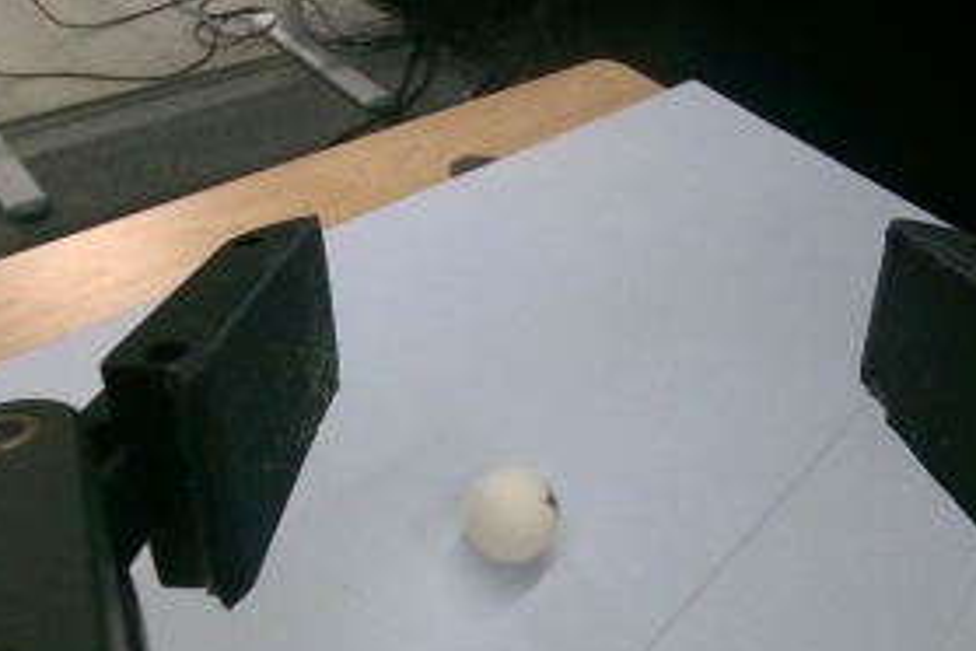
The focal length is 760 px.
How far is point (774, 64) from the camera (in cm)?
138.9
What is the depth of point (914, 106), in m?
1.216
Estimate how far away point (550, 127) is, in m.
0.646
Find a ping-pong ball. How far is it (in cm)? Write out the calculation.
Pixel: (512, 502)
Edges: (512, 470), (512, 561)
Span in pixels = 561 - 470 = 91 px
Actual span ~ 3.7 cm
Distance = focal length * actual span / span in pixels = 760 * 3.7 / 91 = 30.9 cm
